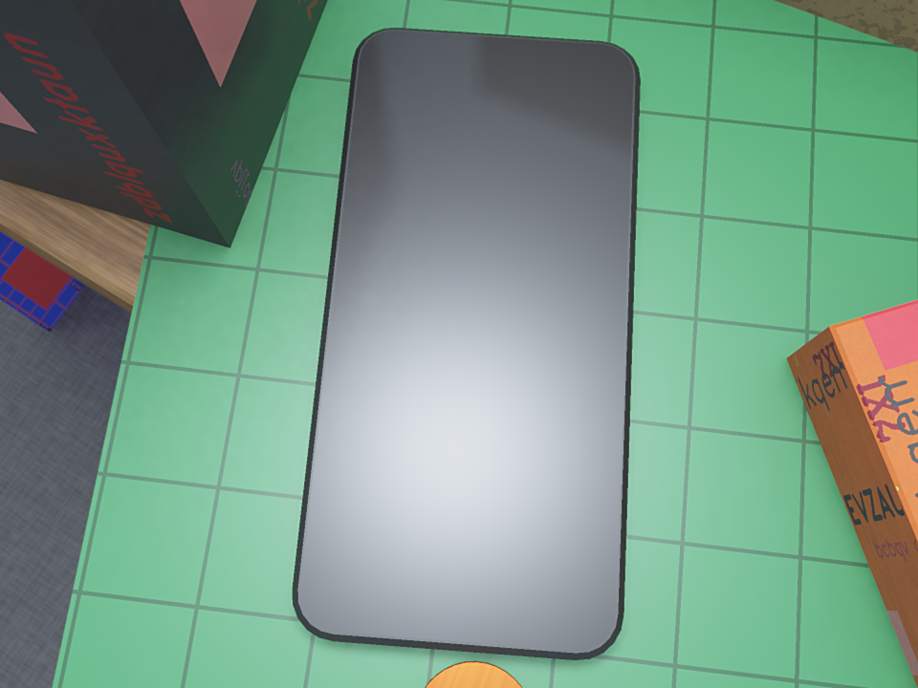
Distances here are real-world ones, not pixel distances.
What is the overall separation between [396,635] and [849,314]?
127mm

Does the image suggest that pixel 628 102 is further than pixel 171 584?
Yes

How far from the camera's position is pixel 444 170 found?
230 millimetres

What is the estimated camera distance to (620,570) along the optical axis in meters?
0.207

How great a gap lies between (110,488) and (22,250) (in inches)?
27.84

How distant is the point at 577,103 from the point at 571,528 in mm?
100

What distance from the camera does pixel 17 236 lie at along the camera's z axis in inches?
9.66

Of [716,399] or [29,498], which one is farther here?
[29,498]

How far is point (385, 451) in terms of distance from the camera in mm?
213

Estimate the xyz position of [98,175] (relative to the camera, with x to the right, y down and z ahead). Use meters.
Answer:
(-0.077, -0.036, 0.210)

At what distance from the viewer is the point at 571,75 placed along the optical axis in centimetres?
23.6

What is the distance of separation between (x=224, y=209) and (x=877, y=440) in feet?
0.480

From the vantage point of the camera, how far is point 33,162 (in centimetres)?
21.6

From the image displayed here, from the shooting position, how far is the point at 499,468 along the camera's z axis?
21.2 cm

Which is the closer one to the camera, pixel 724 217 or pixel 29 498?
pixel 724 217

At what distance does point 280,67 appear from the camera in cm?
23.0

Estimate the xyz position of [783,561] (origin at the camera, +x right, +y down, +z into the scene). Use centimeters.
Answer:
(7.1, 4.8, 21.5)
